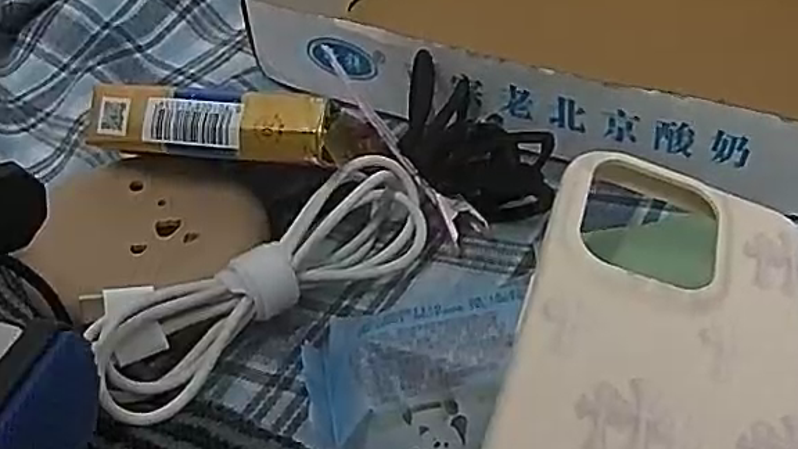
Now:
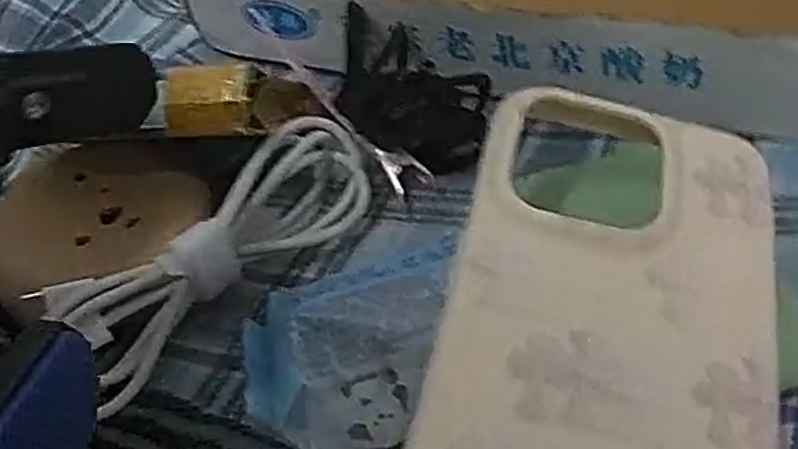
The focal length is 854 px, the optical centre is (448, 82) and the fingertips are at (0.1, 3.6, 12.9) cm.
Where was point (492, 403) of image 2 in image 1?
[558, 439]
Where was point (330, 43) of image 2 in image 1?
[392, 87]
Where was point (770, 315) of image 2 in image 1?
out of view
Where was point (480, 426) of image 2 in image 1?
out of view
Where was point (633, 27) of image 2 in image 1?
[686, 103]
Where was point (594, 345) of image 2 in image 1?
[650, 393]
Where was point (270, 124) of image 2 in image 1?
[338, 158]
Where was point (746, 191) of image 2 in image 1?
[788, 266]
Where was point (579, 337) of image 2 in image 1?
[637, 385]
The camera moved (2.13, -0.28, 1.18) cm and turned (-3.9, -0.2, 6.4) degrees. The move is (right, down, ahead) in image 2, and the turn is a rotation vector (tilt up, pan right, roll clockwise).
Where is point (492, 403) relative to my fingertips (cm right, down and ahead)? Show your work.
In image 1: (558, 439)
Lens distortion: too large to triangulate
Estimated depth ≈ 15.0 cm
Right of the camera ≈ 0.8 cm
Down from the camera ≈ 6.0 cm
Offset = (right, down, depth) − fingertips = (0.8, 6.0, 15.0) − (0.1, 3.6, 12.9) = (0.7, 2.4, 2.1) cm
Between the fingers? no
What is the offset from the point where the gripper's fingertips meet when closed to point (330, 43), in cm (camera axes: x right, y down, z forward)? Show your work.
In image 1: (392, 87)
Lens distortion: small
Without the rotation = (392, 87) rotated by (3.9, 0.2, -6.4) degrees = (393, 35)
Disparity in x = 393 − 330 = 63 px
Pixels from centre = 393 − 448 = -55 px
Depth = (focal length × move right − pixels from centre × move ahead) ÷ disparity = (854 × 2.13 − (-55) × 1.18) ÷ 63 = (1819.02 − (-64.9)) ÷ 63 = 1883.92 ÷ 63 = 29.9 cm
Right of the camera = (x − centre x) × depth ÷ focal length = (330 − 448) × 29.9 ÷ 854 = -4.1 cm
Down from the camera = (y − centre y) × depth ÷ focal length = (43 − 82) × 29.9 ÷ 854 = -1.4 cm
Offset = (right, down, depth) − fingertips = (-4.1, -1.4, 29.9) − (0.1, 3.6, 12.9) = (-4.2, -5.0, 17.0) cm
Between the fingers? no
